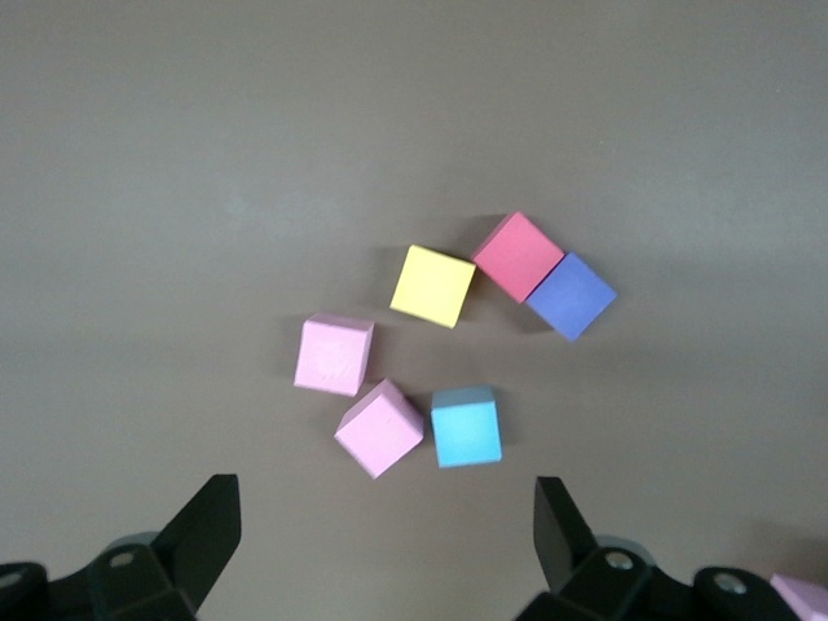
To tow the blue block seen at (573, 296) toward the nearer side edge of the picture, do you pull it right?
Yes
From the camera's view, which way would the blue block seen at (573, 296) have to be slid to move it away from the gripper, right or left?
Right
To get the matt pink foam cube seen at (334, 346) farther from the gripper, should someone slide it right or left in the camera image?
Left
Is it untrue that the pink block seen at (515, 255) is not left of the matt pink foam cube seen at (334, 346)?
No
